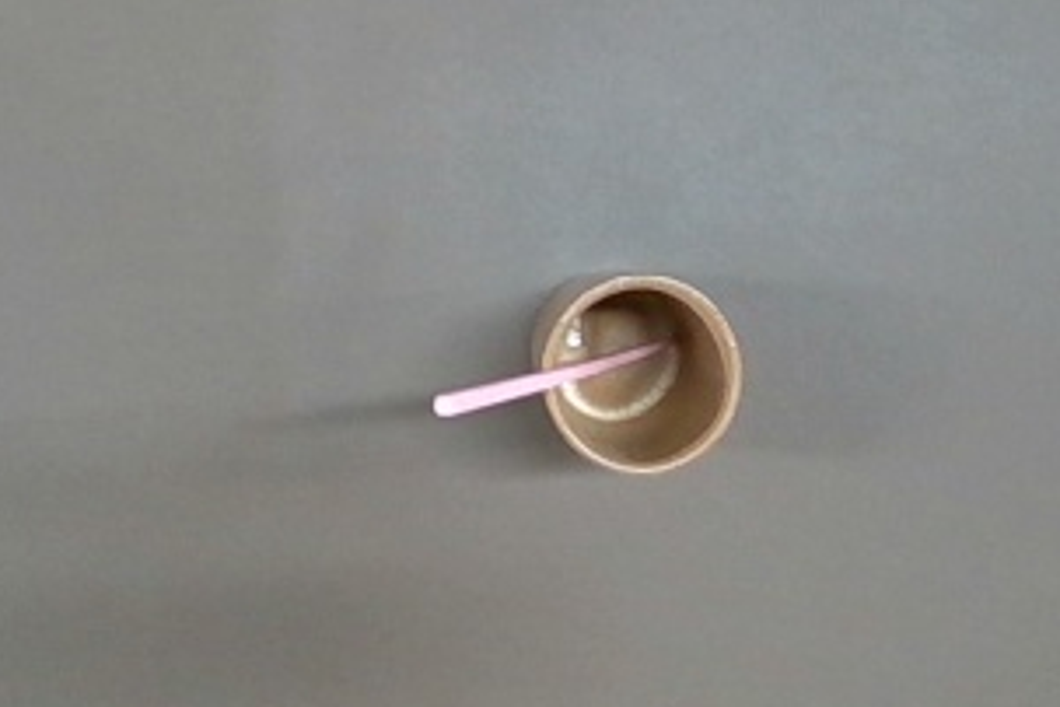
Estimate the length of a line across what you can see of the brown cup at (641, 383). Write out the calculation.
Actual size ≈ 9.2 cm
Opposite edges: (624, 278), (656, 472)
Size in pixels = √((656 - 624)² + (472 - 278)²) = 197 px
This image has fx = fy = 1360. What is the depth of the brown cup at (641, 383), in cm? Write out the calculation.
Depth = focal length × actual size / size in pixels = 1360 × 9.2 / 197 = 63.5 cm
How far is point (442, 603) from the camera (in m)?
0.68
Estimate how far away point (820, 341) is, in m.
0.67
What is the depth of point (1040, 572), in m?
0.67
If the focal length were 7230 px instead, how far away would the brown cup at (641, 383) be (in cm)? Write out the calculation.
Depth = focal length × actual size / size in pixels = 7230 × 9.2 / 197 = 337.6 cm
